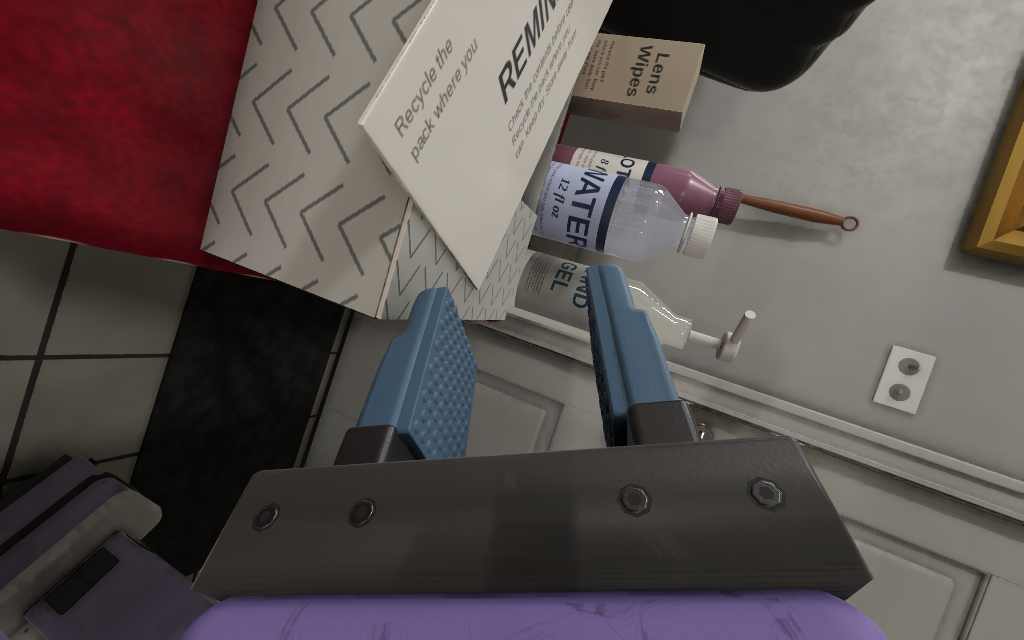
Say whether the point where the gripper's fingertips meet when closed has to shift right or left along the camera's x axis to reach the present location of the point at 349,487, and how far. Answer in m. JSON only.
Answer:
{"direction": "left", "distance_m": 0.033}

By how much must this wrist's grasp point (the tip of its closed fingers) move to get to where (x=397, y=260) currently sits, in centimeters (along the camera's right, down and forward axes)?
(-4.0, -1.9, -0.8)

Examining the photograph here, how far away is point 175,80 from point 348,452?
0.137 metres

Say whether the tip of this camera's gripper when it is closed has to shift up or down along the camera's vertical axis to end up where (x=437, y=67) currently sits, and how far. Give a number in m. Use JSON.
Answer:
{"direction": "up", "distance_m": 0.070}

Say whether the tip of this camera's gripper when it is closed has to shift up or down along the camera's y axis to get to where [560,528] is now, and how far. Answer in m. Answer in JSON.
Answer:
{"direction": "down", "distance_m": 0.029}

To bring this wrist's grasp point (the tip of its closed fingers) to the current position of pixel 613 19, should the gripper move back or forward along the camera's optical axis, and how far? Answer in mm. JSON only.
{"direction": "forward", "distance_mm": 489}

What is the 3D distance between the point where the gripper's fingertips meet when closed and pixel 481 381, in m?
0.999

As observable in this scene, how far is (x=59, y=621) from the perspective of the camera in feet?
1.734

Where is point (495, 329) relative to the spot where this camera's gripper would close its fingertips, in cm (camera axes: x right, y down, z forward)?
(-4.9, 2.5, 92.7)

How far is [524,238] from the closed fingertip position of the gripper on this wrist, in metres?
0.105

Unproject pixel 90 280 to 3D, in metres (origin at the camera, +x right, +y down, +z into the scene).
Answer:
(-0.688, -0.064, 0.644)

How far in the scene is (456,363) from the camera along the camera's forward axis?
0.122 meters

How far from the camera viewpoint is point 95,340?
67.5 cm

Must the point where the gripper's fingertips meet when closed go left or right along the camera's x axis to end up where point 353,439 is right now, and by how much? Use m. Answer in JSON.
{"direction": "left", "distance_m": 0.038}

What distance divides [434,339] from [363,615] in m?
0.062

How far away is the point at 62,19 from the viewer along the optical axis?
0.336ft

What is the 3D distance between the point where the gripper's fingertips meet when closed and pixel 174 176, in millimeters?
130

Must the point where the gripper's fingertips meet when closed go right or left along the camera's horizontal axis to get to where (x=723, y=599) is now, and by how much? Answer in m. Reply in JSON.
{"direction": "right", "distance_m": 0.021}

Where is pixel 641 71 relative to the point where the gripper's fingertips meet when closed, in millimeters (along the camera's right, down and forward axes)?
(120, -240, 248)

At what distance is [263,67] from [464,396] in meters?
0.136
